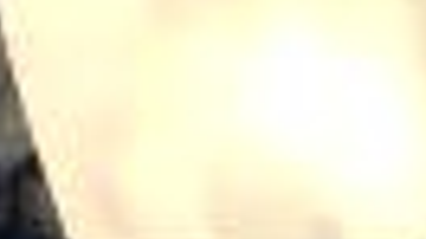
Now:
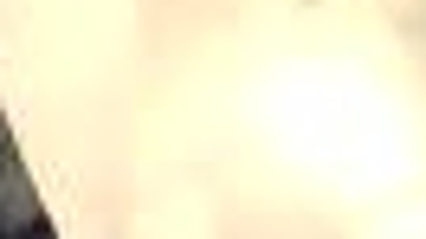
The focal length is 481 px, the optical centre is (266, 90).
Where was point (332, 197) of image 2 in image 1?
[322, 152]
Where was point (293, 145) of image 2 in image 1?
[290, 95]
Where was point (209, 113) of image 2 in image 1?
[211, 55]
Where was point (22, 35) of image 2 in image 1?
out of view
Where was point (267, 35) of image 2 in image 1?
out of view
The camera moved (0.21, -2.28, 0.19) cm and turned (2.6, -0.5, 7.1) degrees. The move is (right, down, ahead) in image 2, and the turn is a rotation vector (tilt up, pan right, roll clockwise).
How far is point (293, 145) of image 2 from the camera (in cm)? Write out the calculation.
Match in image 1: (290, 95)
Lens distortion: small
Without the rotation = (290, 95) rotated by (-2.6, 0.5, -7.1) degrees = (296, 114)
Disparity in y = 114 − 145 = -31 px
Pixels from centre = 114 − 90 = 24 px
Depth = (focal length × move down − pixels from centre × move ahead) / disparity = (481 × (-2.28) − 24 × 0.19) / (-31) = (-1096.68 − 4.56) / (-31) = -1101.24 / (-31) = 35.5 cm
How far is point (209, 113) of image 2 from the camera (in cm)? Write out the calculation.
Match in image 1: (211, 55)
Lens distortion: small
Without the rotation = (211, 55) rotated by (-2.6, 0.5, -7.1) degrees = (213, 84)
Disparity in y = 84 − 113 = -29 px
Pixels from centre = 84 − 90 = -6 px
Depth = (focal length × move down − pixels from centre × move ahead) / disparity = (481 × (-2.28) − (-6) × 0.19) / (-29) = (-1096.68 − (-1.14)) / (-29) = -1095.54 / (-29) = 37.8 cm
